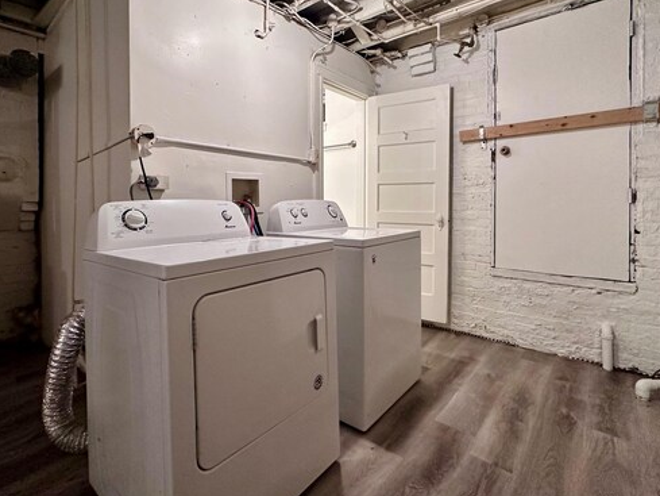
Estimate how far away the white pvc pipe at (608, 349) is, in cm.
229.1
